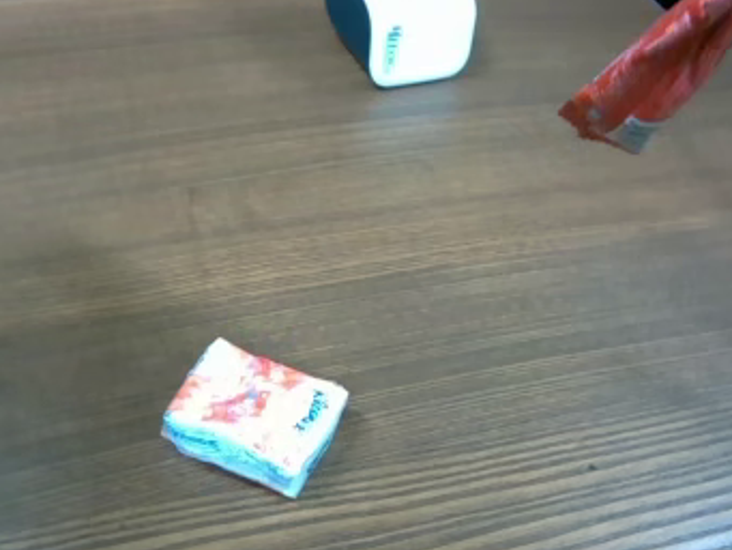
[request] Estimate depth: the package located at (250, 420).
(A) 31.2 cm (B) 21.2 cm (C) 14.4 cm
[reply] (A)
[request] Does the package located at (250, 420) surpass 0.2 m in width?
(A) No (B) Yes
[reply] (A)
